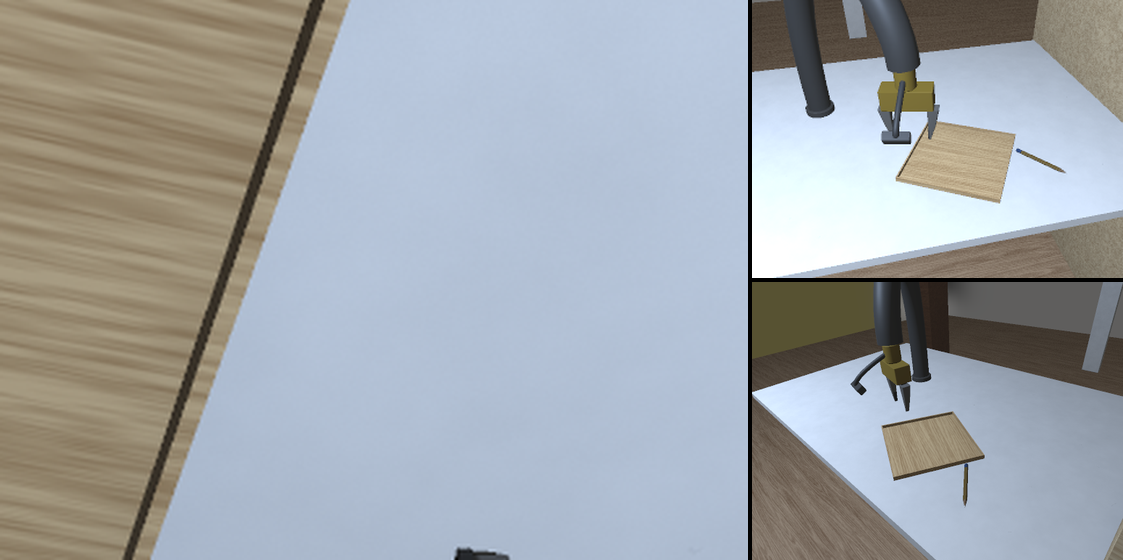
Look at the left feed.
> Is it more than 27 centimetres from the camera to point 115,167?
Nope.
